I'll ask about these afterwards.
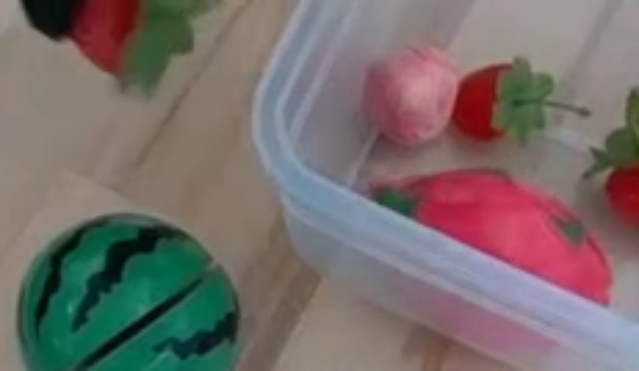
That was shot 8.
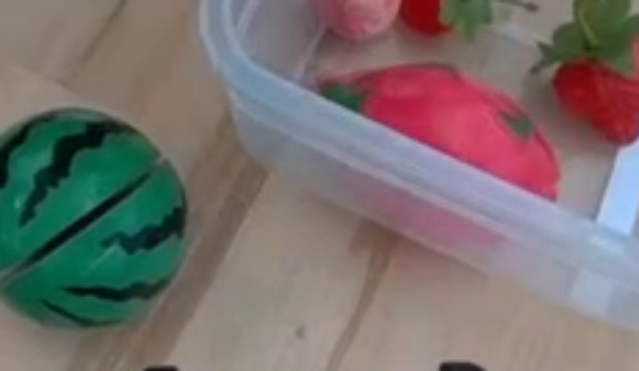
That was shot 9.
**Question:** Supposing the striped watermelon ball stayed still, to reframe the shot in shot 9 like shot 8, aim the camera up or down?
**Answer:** up

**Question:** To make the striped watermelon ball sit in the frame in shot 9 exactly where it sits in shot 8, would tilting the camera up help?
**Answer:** yes

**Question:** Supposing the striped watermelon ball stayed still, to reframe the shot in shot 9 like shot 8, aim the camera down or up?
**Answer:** up

